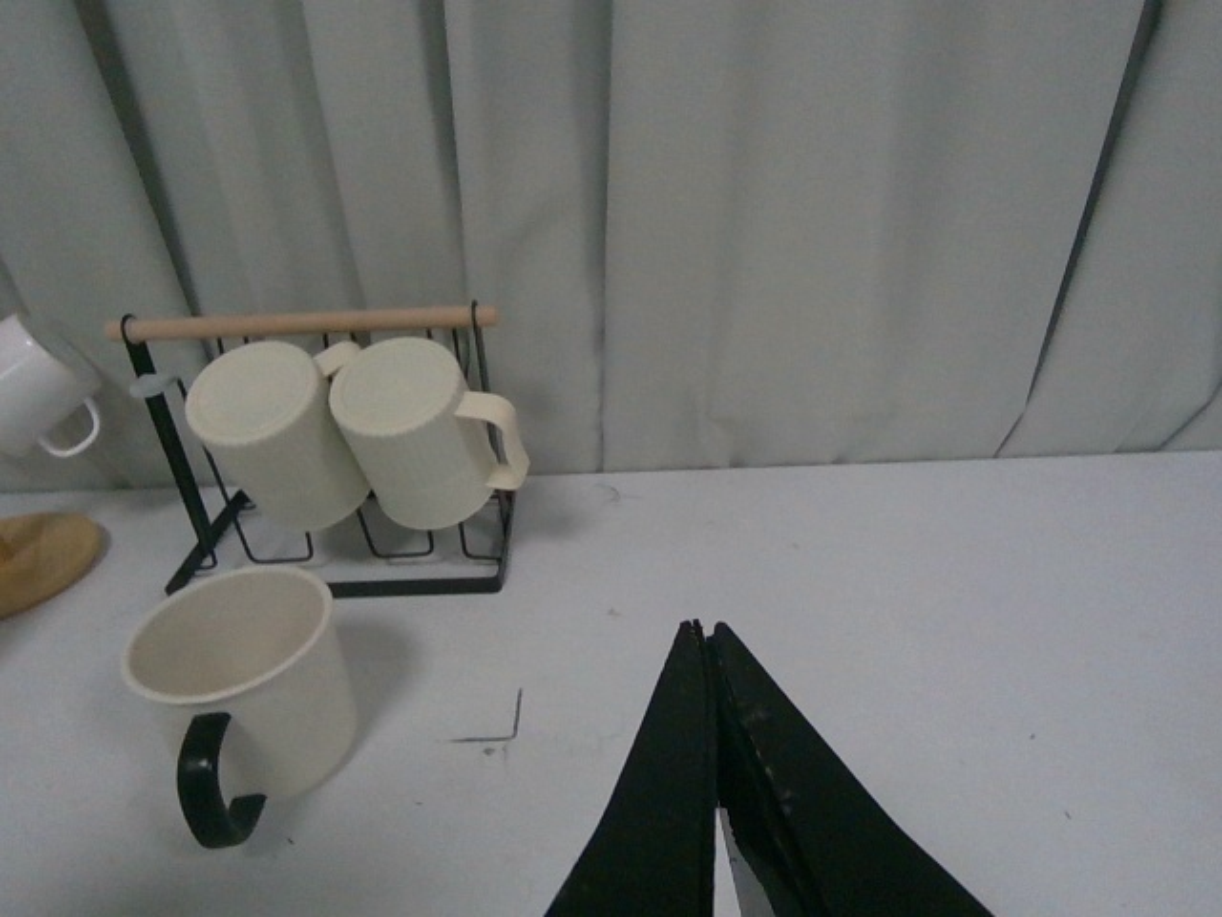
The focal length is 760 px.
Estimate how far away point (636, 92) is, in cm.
44.9
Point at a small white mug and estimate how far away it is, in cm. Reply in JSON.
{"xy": [256, 402], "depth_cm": 41.6}
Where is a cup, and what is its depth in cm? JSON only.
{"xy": [235, 660], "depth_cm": 41.4}
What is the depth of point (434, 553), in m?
0.54
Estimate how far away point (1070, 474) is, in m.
0.61
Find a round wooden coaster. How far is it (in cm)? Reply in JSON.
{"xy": [48, 549], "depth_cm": 54.9}
